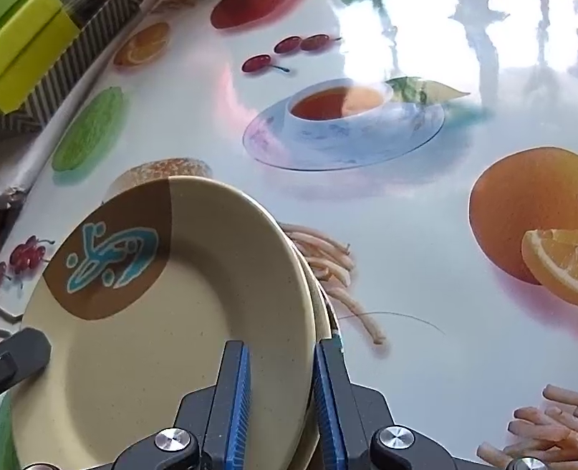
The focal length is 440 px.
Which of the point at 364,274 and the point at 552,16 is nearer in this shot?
the point at 364,274

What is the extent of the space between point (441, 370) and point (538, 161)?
9.7cm

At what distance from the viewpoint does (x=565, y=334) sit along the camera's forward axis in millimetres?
128

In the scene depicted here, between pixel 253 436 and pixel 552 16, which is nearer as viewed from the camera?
pixel 253 436

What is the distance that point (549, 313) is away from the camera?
0.13m

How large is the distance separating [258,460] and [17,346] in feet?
0.37

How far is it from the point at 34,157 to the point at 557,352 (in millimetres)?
435

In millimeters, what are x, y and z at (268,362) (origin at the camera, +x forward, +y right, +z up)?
(126, -6, -38)

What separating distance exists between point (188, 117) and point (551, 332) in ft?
0.79

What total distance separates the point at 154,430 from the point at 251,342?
50mm

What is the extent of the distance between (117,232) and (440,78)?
17.6 cm

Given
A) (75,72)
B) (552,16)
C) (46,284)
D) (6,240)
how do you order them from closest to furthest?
(46,284) → (552,16) → (6,240) → (75,72)

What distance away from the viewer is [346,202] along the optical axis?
193 mm

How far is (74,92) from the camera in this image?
16.21 inches

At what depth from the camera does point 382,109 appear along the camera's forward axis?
0.701 ft

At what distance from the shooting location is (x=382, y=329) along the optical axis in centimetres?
15.7

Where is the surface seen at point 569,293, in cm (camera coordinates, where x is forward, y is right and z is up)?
(13.4, 10.1, -2.1)

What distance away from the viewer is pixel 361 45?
24.8cm

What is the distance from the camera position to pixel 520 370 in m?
0.13

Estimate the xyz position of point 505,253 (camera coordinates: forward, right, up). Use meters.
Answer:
(0.152, 0.082, -0.007)

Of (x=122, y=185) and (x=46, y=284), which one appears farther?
(x=122, y=185)

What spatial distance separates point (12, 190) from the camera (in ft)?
1.17

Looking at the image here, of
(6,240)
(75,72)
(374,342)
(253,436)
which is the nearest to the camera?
(253,436)
